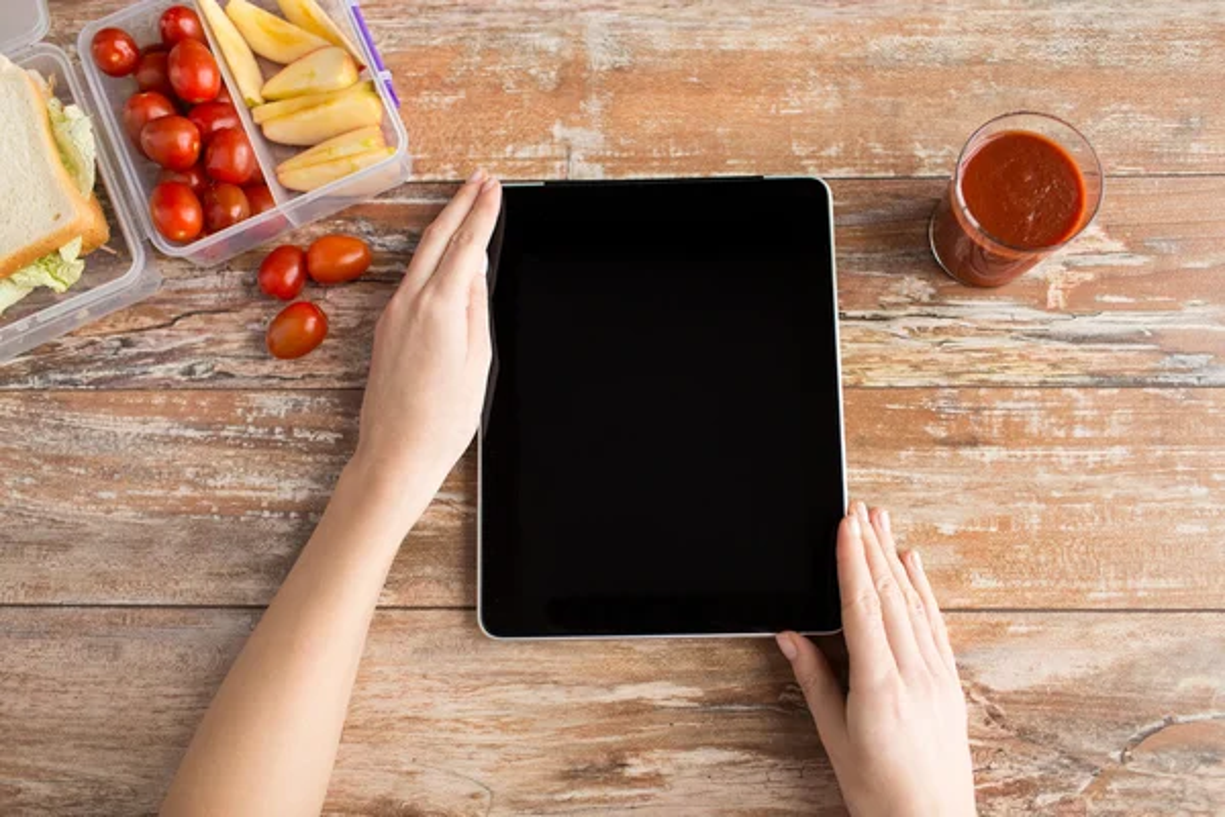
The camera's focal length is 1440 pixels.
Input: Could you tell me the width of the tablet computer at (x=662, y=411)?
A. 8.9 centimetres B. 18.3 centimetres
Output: B.
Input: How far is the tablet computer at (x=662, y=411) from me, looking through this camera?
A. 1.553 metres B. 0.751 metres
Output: B.
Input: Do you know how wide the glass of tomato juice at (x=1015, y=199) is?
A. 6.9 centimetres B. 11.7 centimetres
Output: A.
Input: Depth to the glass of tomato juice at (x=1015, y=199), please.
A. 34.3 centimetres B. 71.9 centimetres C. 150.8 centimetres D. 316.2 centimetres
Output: B.
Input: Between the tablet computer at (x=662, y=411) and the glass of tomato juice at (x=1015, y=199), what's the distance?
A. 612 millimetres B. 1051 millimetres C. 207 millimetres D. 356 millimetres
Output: C.
